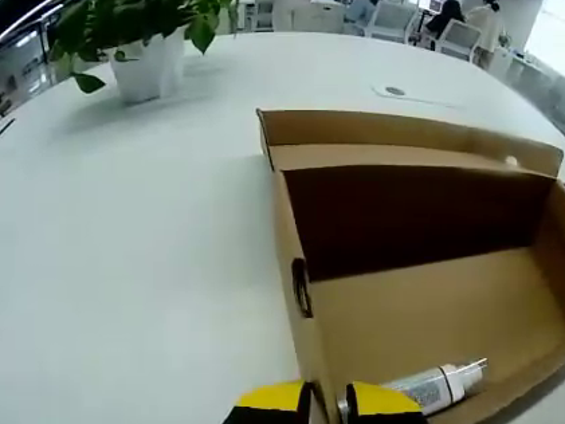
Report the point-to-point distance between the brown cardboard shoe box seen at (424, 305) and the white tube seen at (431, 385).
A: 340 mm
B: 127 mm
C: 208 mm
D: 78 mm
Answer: D: 78 mm
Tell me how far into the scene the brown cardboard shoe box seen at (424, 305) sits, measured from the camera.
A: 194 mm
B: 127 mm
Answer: A: 194 mm
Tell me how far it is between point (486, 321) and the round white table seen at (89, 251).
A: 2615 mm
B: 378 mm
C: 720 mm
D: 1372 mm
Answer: B: 378 mm
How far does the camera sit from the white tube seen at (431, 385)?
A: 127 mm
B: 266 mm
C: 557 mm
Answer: A: 127 mm
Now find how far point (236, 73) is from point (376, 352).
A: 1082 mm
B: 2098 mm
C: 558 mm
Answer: C: 558 mm
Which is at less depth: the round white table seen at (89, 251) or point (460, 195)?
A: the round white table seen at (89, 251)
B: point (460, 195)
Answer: B: point (460, 195)
